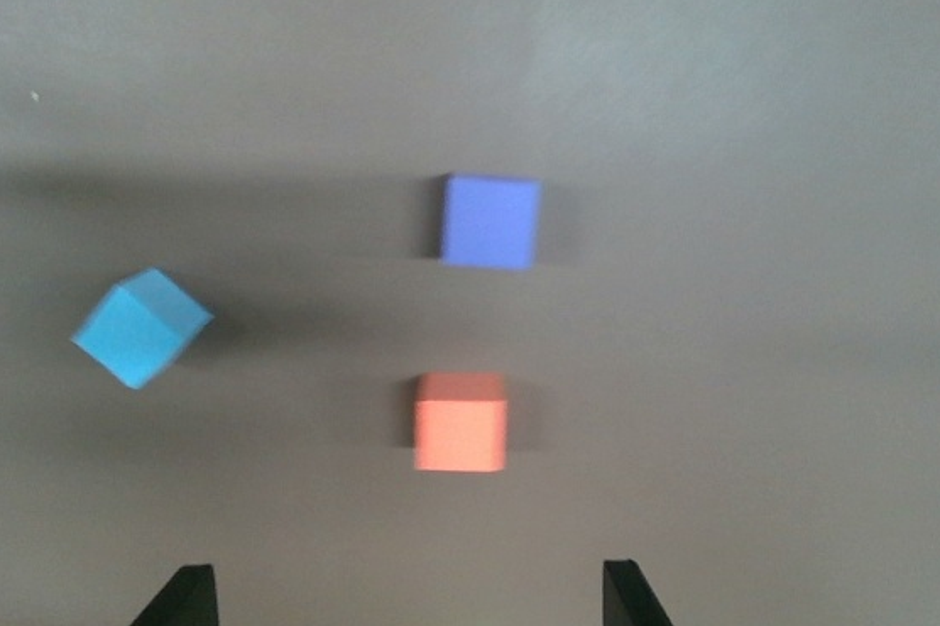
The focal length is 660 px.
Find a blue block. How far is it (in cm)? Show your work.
Position in the image: (141, 327)
Opposite edges: (105, 368), (177, 285)
Size in pixels = √((177 - 105)² + (368 - 285)²) = 110 px
Physical size ≈ 8.4 cm
Distance from the camera = focal length · physical size / size in pixels = 660 · 8.4 / 110 = 50.4 cm
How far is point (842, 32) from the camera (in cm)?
46.5
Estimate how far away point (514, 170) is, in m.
0.502
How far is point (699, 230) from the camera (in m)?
0.514
